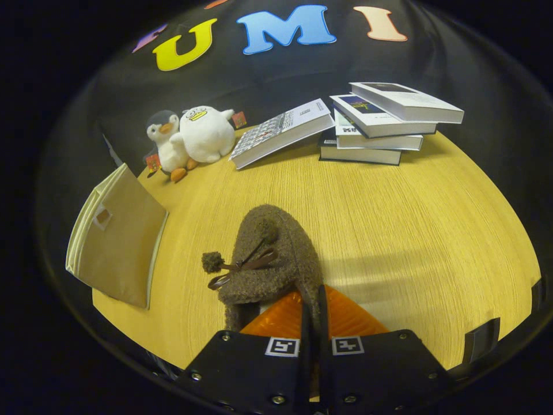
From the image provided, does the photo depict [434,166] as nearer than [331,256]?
No

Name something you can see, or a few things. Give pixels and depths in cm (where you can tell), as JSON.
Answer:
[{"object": "brown fuzzy shoe", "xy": [272, 259]}, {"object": "desk", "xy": [413, 230], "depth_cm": 20.3}]

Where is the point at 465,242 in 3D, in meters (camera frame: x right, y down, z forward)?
(0.253, 0.054, 0.155)

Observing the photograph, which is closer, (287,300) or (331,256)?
(287,300)

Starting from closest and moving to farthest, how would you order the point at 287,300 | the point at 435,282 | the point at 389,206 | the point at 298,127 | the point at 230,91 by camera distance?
the point at 287,300 < the point at 435,282 < the point at 389,206 < the point at 298,127 < the point at 230,91

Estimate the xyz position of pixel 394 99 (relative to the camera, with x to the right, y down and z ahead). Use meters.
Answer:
(0.195, -0.229, 0.236)

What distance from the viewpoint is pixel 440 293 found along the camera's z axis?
0.445 ft

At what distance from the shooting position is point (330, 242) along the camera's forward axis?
238 millimetres

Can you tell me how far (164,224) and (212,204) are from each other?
0.464ft

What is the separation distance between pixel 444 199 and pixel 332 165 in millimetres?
216

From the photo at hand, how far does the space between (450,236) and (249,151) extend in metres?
0.408

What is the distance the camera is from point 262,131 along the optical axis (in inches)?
17.14

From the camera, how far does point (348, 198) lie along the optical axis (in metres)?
0.275

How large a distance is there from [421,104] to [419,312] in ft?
1.216

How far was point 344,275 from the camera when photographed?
0.661 ft

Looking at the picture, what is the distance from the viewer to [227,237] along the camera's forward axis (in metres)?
0.304

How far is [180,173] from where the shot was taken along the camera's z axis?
19.50 inches

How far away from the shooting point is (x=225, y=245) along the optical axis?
0.966ft
